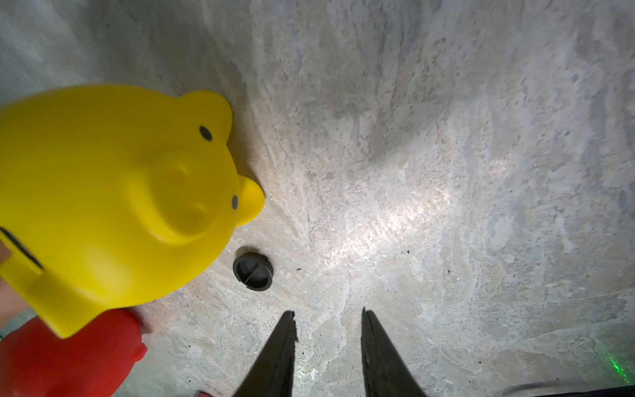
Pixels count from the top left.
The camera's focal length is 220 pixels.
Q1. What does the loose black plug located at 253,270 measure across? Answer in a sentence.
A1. The width of the loose black plug located at 253,270 is 3.9 centimetres.

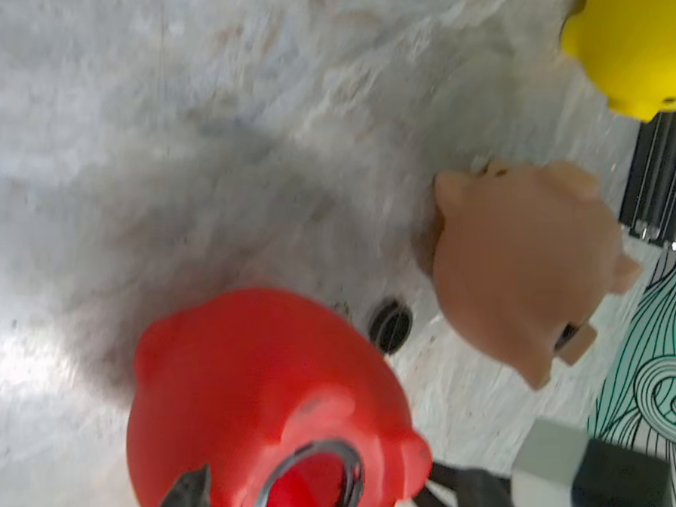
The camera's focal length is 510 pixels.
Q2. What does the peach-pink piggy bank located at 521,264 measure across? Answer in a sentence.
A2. The width of the peach-pink piggy bank located at 521,264 is 11.3 centimetres.

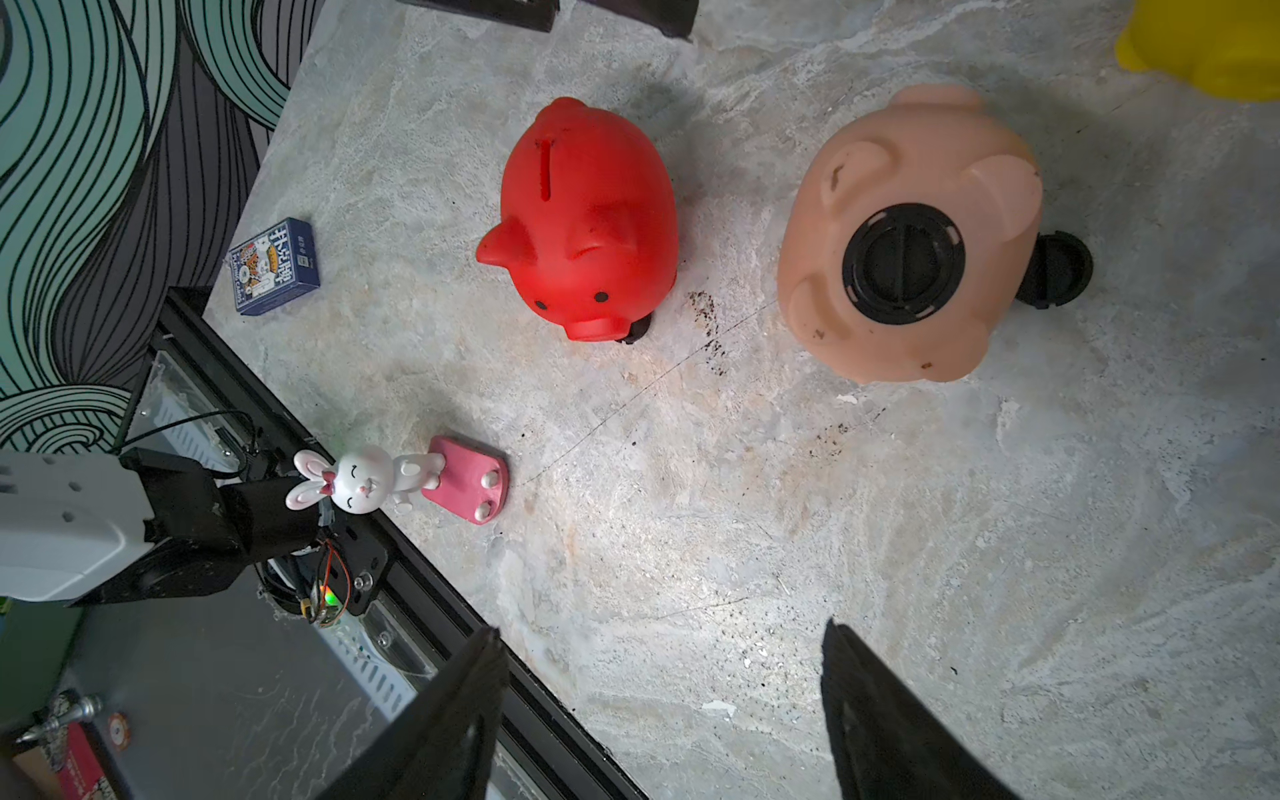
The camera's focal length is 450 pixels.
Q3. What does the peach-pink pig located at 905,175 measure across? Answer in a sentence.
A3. The width of the peach-pink pig located at 905,175 is 9.6 centimetres.

